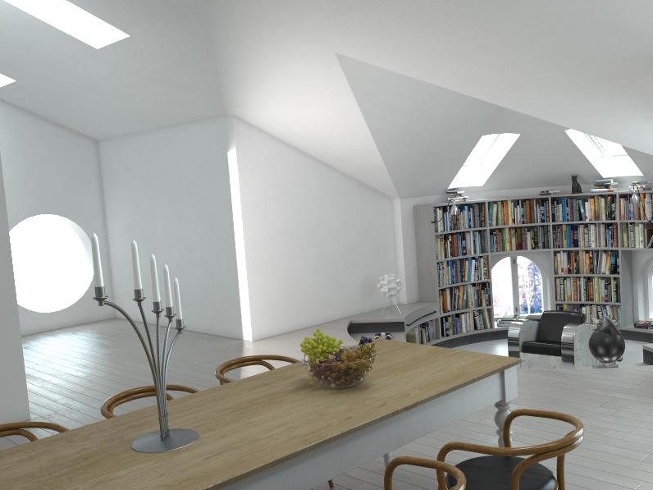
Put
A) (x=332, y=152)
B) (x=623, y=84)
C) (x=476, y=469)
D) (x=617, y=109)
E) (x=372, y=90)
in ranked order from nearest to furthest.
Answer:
(x=476, y=469) < (x=623, y=84) < (x=617, y=109) < (x=372, y=90) < (x=332, y=152)

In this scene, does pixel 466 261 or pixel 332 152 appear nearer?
pixel 332 152

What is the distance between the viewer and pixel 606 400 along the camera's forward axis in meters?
5.38

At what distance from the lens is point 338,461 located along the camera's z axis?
9.49 feet

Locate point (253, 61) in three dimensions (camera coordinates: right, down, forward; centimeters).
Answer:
(-67, -169, 673)

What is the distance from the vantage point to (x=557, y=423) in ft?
16.4

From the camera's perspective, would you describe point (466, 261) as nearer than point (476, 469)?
No

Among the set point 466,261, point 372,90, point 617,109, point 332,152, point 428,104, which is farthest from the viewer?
point 466,261

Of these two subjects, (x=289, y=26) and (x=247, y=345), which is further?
(x=247, y=345)

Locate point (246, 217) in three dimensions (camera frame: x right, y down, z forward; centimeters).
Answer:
(-92, -31, 842)

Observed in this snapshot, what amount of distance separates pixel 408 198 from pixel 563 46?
16.5ft

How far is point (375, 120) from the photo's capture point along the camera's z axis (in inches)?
300

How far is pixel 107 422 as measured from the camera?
3.22 m

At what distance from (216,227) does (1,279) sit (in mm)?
3142

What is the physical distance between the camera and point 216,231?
876 cm

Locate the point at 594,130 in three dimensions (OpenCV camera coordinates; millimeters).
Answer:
(2411, -1027, 6482)

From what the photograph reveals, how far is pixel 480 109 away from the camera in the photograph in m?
8.59

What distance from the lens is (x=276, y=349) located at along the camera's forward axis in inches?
314

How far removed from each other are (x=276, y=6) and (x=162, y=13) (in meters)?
1.16

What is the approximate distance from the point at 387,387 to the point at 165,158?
6.71 meters

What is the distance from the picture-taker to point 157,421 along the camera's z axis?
3.18m

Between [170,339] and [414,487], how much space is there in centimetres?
540

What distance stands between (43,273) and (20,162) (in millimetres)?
7789
